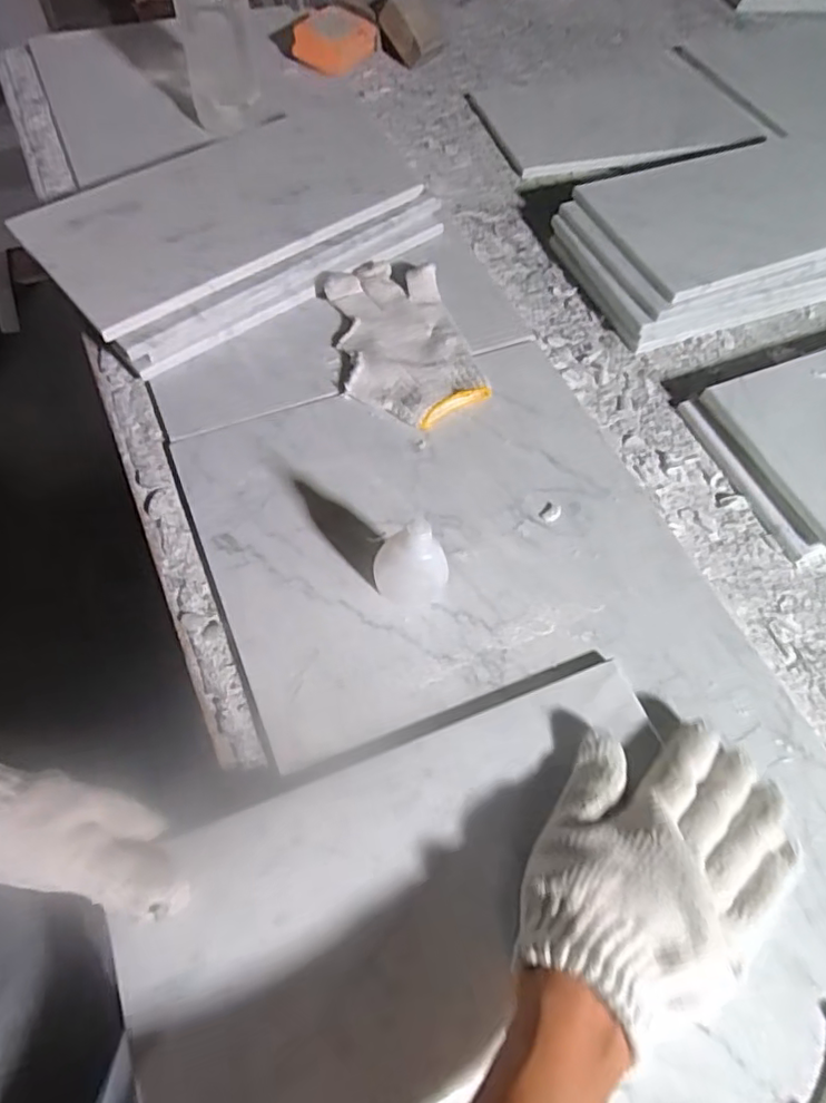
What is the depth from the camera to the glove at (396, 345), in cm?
50.9
